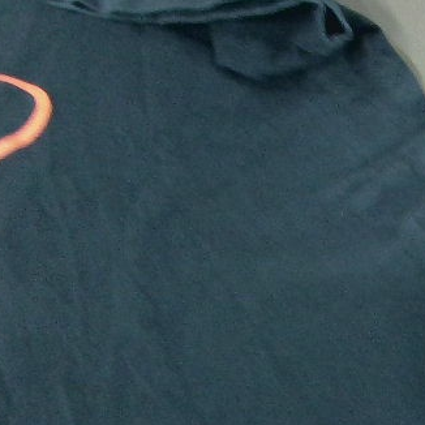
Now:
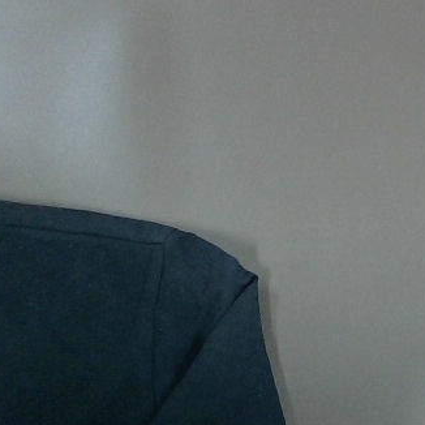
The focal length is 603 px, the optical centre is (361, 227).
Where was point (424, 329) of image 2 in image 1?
out of view
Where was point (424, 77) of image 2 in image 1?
out of view
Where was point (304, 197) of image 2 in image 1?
out of view
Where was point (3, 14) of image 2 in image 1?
out of view
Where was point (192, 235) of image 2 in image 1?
out of view
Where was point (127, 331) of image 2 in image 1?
out of view
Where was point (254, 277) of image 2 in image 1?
out of view
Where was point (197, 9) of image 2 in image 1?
out of view
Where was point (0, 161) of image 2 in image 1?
out of view
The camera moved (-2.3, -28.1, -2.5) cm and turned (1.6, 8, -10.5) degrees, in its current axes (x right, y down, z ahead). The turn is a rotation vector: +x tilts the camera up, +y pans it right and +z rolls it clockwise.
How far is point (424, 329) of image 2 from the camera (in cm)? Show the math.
Match in image 1: out of view, so can't triangulate
Depth ~ 34.8 cm
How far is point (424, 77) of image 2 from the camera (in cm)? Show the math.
Match in image 1: out of view, so can't triangulate
Depth ~ 39.5 cm
